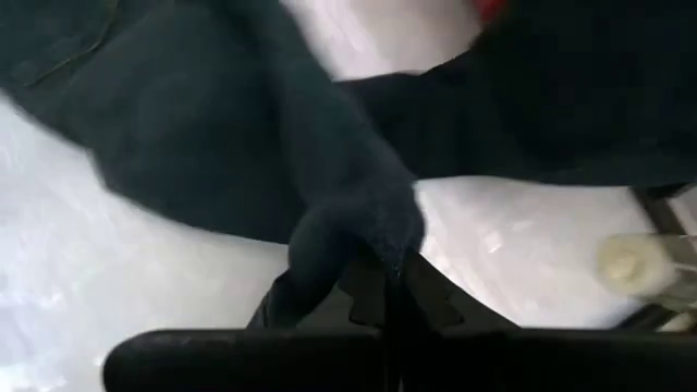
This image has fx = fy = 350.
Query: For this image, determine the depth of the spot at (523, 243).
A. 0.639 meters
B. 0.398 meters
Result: B
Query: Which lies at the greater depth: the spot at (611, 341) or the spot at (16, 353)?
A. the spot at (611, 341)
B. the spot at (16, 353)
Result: B
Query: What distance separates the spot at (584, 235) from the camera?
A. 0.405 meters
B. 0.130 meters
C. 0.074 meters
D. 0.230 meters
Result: A
